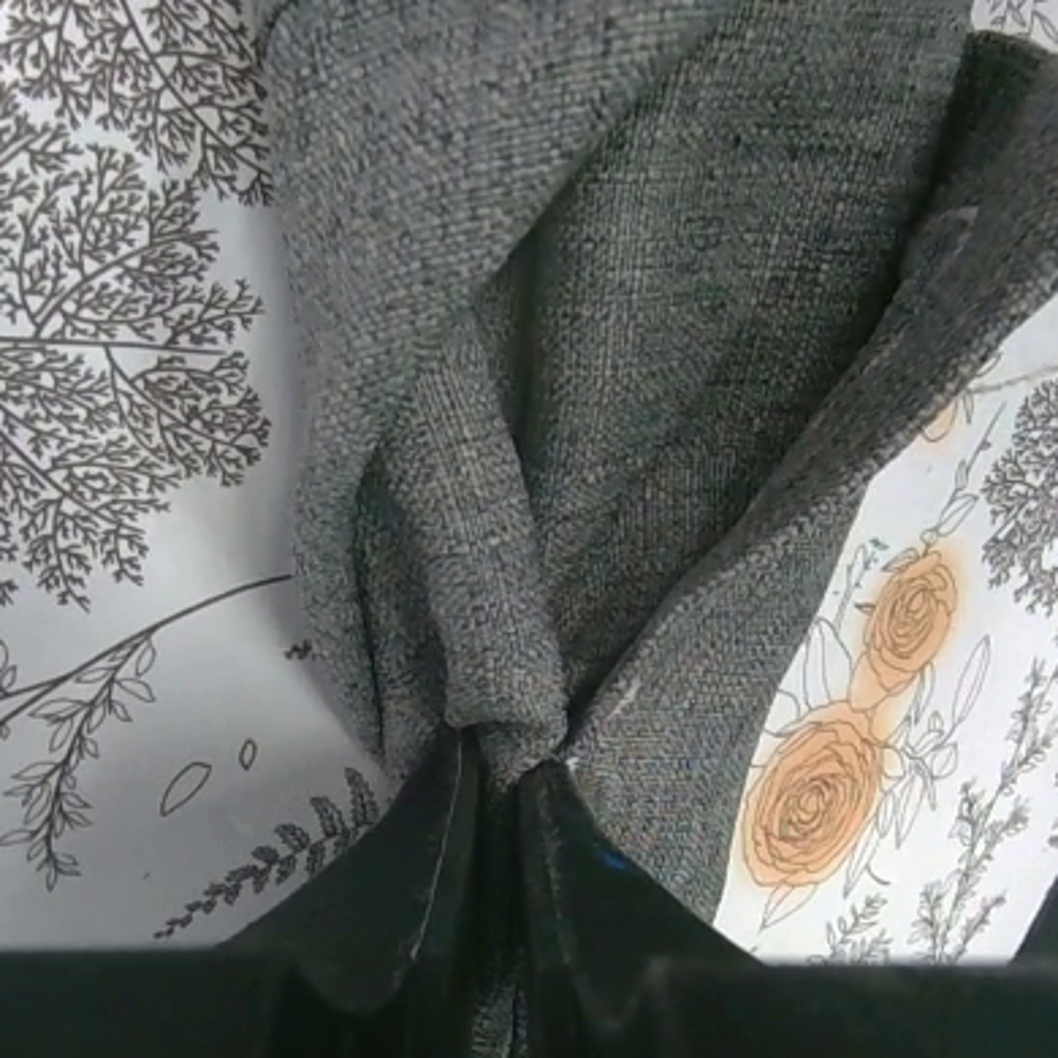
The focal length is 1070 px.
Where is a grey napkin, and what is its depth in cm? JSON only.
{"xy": [652, 250], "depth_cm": 12.1}
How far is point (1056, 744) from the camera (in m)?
0.261
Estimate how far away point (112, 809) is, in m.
0.136
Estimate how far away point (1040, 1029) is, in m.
0.032
